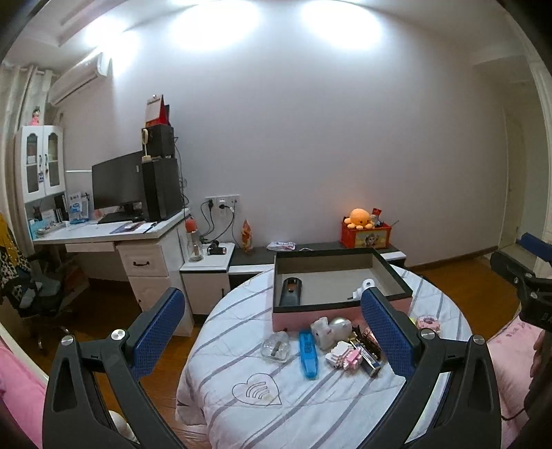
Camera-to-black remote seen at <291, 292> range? 44.7 centimeters
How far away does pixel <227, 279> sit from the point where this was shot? 118.0 centimeters
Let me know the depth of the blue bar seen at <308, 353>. 28.4 centimeters
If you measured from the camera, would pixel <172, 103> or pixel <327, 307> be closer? pixel <327, 307>
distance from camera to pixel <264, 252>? 141.9 centimeters
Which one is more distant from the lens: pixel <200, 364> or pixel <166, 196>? pixel <166, 196>
